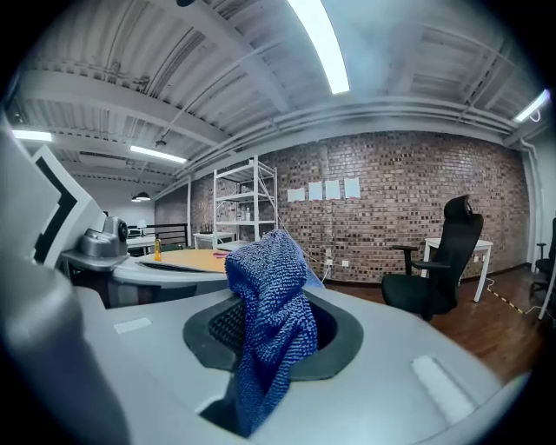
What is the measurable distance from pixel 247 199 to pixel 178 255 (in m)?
1.660

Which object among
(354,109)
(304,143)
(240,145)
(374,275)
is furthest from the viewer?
(240,145)

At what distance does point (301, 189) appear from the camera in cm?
211.9

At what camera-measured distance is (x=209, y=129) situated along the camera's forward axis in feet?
6.940

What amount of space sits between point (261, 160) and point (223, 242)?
1869mm

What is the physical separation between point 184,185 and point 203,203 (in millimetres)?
1523

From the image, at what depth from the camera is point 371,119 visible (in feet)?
4.975

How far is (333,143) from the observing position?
1848 mm

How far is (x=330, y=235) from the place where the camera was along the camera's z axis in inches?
75.45

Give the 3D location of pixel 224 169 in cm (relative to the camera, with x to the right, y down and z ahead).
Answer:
(-130.7, -127.0, 301.7)

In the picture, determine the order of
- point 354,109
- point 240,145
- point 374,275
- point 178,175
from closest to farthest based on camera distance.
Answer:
point 354,109 < point 374,275 < point 240,145 < point 178,175

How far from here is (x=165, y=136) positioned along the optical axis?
6.805 ft

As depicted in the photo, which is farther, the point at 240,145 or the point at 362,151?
the point at 240,145

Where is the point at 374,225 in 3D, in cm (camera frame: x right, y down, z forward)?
(138.0, 7.5, 161.5)

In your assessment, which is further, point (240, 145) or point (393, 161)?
point (240, 145)

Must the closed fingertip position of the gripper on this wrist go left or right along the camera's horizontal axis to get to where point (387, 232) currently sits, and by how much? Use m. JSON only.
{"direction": "right", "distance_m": 1.559}

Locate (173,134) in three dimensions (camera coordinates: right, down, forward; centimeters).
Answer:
(-225.4, -186.5, 210.2)

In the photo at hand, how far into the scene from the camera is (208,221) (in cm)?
334.5

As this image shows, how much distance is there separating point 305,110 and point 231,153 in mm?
1933

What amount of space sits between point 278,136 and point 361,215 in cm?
205.0

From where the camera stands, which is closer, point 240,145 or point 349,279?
point 349,279

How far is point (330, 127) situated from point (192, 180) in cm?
410.0

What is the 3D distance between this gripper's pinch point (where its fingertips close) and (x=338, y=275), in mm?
2153

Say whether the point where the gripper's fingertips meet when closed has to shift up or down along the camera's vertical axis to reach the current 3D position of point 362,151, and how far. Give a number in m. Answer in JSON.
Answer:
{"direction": "up", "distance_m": 1.085}

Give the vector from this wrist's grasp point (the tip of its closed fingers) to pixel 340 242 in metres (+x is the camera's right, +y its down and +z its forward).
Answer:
(0.959, 0.274, 1.737)

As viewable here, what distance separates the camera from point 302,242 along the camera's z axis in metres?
2.126

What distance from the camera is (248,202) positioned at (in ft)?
8.750
